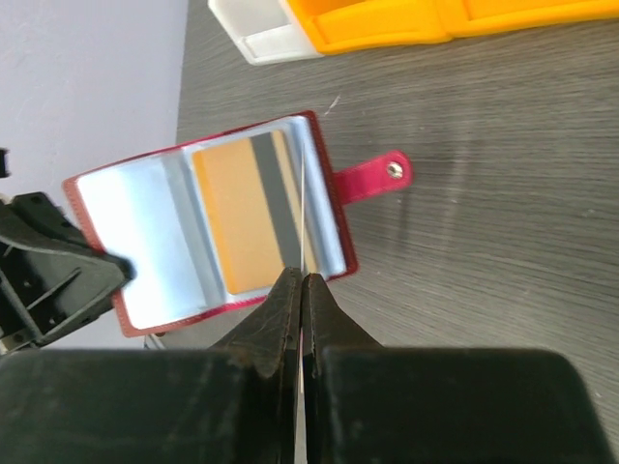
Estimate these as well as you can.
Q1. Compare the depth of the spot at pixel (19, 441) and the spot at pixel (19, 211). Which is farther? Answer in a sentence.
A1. When the spot at pixel (19, 441) and the spot at pixel (19, 211) are compared by camera distance, the farther is the spot at pixel (19, 211).

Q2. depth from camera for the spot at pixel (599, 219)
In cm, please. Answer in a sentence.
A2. The spot at pixel (599, 219) appears at a camera distance of 18.5cm.

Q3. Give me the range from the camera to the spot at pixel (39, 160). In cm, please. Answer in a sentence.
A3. The camera is separated from the spot at pixel (39, 160) by 65.7cm.

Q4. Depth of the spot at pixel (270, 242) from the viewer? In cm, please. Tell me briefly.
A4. The spot at pixel (270, 242) is at a depth of 23.8cm.

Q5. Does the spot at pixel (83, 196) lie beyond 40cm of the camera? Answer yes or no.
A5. No

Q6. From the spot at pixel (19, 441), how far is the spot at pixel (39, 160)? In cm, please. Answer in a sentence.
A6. From the spot at pixel (19, 441) to the spot at pixel (39, 160) it is 75.8cm.

